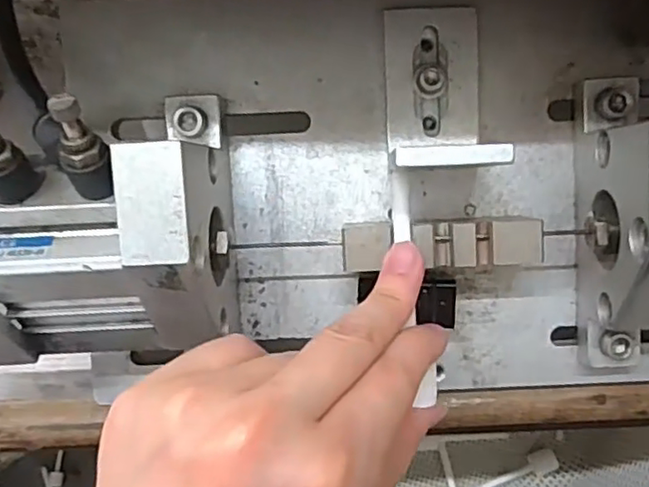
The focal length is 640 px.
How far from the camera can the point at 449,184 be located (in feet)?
0.82

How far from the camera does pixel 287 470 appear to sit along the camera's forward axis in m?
0.14

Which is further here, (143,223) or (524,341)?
(524,341)

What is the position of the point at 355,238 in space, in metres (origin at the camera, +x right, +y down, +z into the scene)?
(0.011, -0.002, 0.221)

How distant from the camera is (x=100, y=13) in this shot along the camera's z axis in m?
0.25

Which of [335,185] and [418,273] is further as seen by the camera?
[335,185]

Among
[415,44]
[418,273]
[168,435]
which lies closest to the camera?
[168,435]

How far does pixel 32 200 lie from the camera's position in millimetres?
202

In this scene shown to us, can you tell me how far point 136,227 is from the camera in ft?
0.62

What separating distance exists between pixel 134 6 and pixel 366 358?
0.544 feet

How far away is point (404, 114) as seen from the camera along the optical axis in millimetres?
242

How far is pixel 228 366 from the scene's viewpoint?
0.18 metres

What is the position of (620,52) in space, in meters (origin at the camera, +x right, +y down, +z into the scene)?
(0.115, -0.074, 0.241)

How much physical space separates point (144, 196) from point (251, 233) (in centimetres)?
7.3

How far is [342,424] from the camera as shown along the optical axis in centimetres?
15.4

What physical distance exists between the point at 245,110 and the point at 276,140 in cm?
1.7

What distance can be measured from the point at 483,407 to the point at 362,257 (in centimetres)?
9.2

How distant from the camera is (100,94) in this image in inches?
10.01

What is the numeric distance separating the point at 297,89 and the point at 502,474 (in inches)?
16.01

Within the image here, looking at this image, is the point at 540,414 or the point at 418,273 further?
the point at 540,414

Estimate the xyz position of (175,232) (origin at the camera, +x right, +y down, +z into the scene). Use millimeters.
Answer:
(-43, -3, 188)

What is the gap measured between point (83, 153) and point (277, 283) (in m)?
0.10

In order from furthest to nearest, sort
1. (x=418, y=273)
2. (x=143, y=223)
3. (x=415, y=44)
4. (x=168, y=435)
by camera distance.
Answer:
(x=415, y=44)
(x=418, y=273)
(x=143, y=223)
(x=168, y=435)
